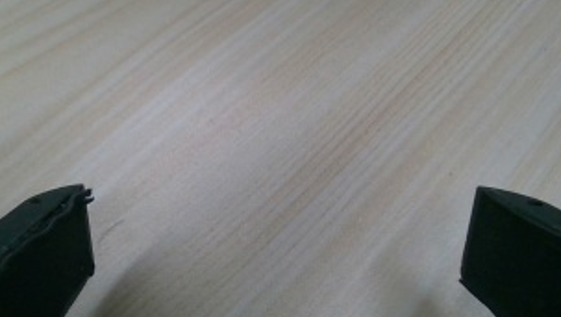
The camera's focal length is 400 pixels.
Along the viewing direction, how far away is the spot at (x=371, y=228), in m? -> The depth is 0.12 m.
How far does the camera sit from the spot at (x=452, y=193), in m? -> It's roughly 0.13 m from the lens.
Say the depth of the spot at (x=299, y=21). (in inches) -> The spot at (x=299, y=21) sits about 6 in away.
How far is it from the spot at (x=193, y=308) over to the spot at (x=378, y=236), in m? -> About 0.06 m.
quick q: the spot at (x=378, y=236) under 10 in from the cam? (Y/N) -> Y.
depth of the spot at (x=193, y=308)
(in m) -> The spot at (x=193, y=308) sits about 0.10 m away.
